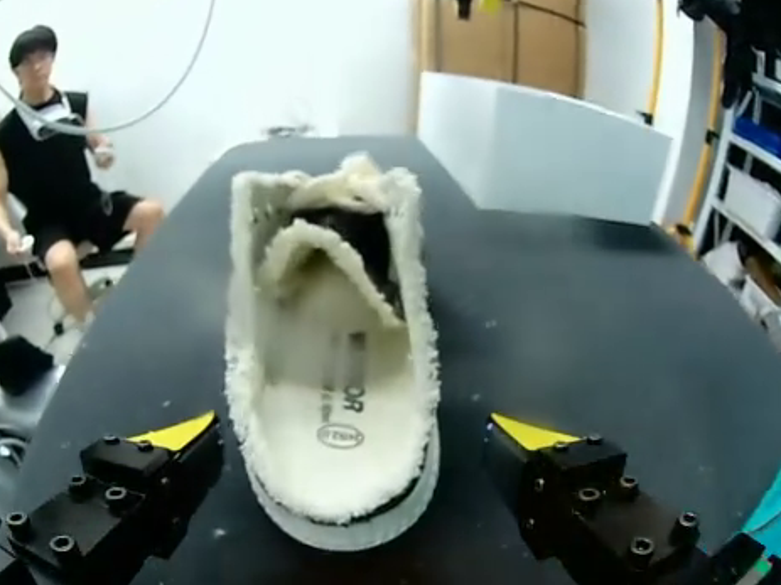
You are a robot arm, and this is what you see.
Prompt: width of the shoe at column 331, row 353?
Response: Approximately 80 millimetres.

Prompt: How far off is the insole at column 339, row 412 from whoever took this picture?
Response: Looks like 139 millimetres.

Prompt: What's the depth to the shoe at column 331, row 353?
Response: Estimated at 166 millimetres.

